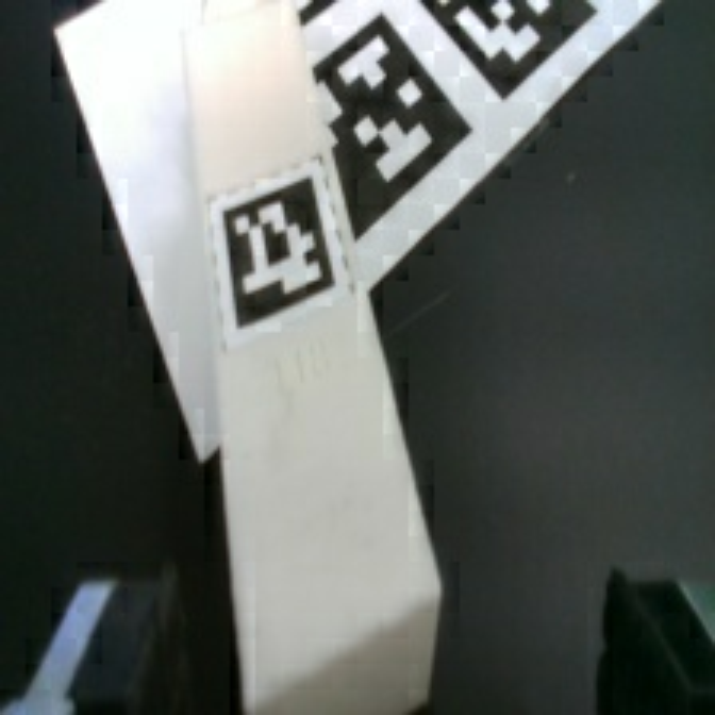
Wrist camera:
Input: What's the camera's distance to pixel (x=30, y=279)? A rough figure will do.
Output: approx. 6 inches
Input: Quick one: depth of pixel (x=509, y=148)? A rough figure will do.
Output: approx. 6 inches
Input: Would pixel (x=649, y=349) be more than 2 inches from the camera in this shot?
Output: yes
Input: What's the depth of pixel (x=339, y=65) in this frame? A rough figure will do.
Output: approx. 7 inches
